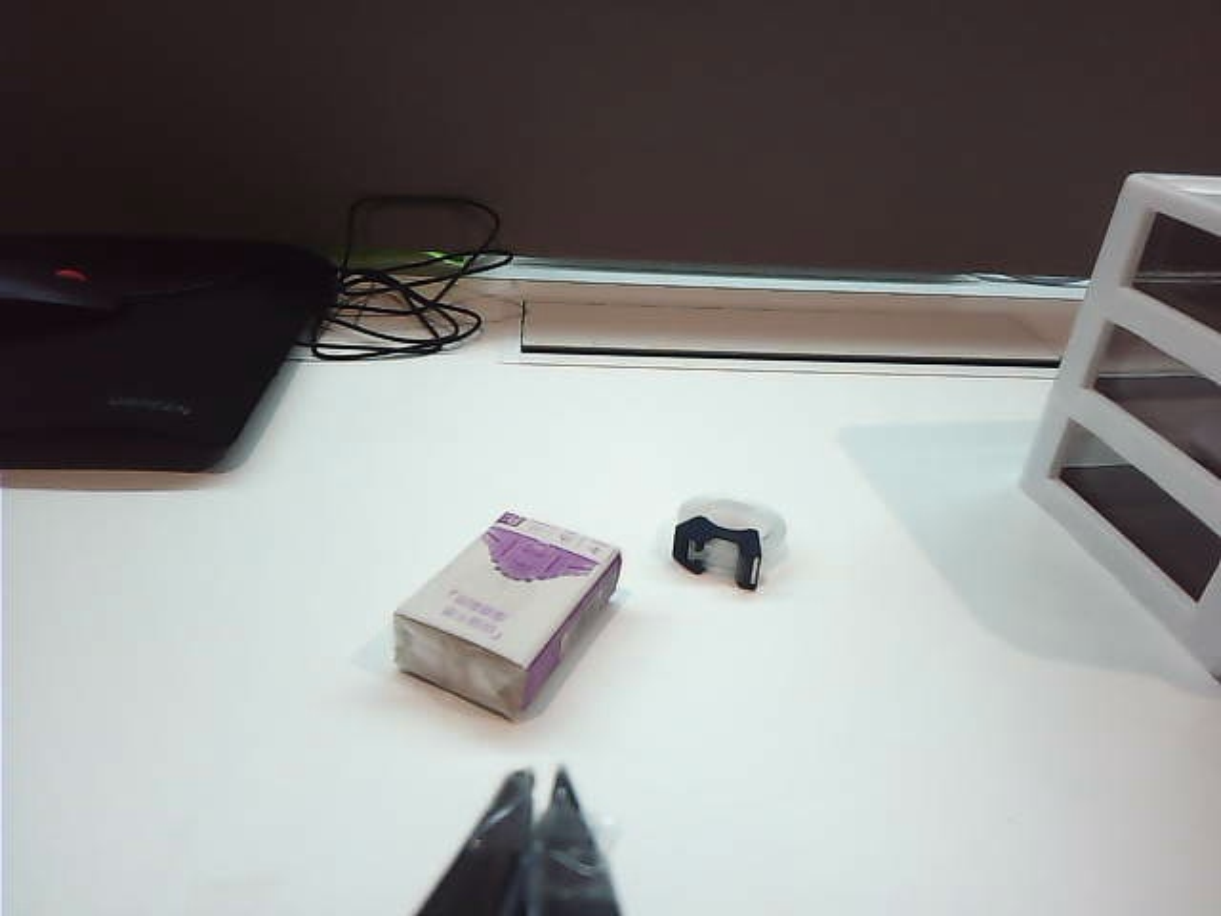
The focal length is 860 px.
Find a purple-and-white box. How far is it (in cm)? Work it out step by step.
Pixel: (510, 611)
Edges: (436, 577), (582, 642)
Size in pixels = sqrt((582 - 436)^2 + (642 - 577)^2) = 160 px
Physical size ≈ 5.8 cm
Depth = focal length * physical size / size in pixels = 860 * 5.8 / 160 = 31.2 cm
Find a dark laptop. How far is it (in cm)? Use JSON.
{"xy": [132, 344], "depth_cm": 46.7}
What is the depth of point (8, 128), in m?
0.589
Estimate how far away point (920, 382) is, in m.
0.550
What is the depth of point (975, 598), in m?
0.366
